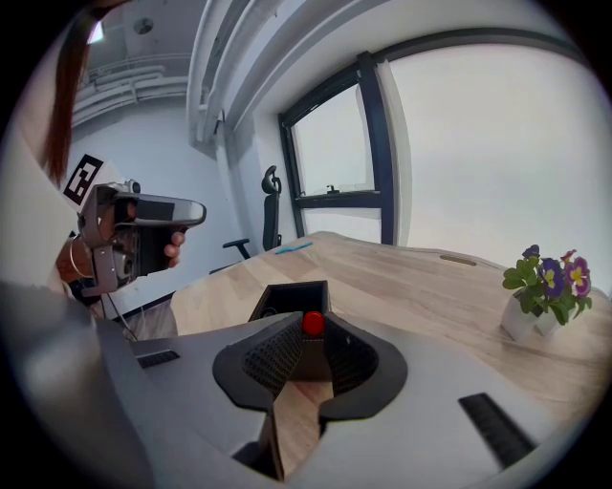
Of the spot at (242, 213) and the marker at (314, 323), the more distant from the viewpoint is the spot at (242, 213).
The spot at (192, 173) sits 1.46 m from the camera.
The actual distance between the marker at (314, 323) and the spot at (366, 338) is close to 0.05 m.
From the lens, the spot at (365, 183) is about 0.87 m away.
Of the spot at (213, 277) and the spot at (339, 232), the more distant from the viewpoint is the spot at (339, 232).
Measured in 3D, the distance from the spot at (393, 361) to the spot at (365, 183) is 0.98 m.
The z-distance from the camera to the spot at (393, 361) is 0.05 m.
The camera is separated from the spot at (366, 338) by 0.07 m.
